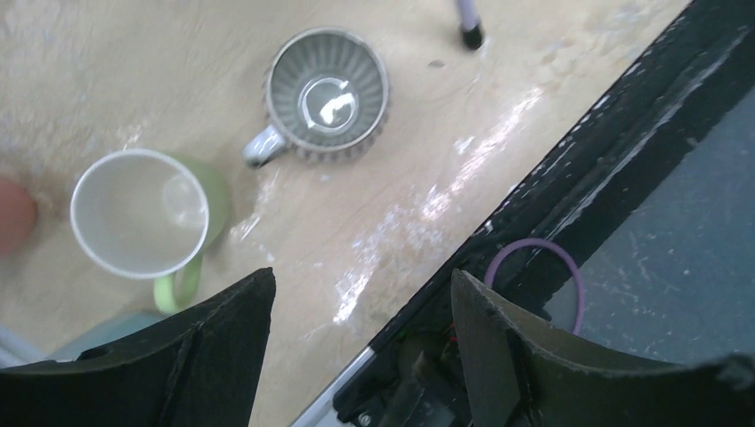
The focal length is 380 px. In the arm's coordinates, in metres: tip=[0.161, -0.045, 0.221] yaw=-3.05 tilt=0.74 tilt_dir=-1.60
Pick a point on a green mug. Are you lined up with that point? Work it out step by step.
Green mug: at (142, 213)
Spot straight below the gripper: (346, 218)
Error right in the picture ~ -0.164 m
Error up in the picture ~ 0.008 m
Picture right, in the arm's axes = (cos(yaw), sin(yaw)) = (cos(-3.05), sin(-3.05)) = (-0.996, -0.091)
Picture up, in the arm's axes = (-sin(yaw), cos(yaw)) = (0.091, -0.996)
Move = error right * picture right + error up * picture up = -0.164 * (-0.996, -0.091) + 0.008 * (0.091, -0.996) = (0.164, 0.007) m
Target = tip + move = (0.161, -0.045) + (0.164, 0.007) = (0.325, -0.038) m
Length of the move = sqrt(0.164**2 + 0.007**2) = 0.164 m
Lined up (within 0.02 m)? 0.164 >= 0.02, so no
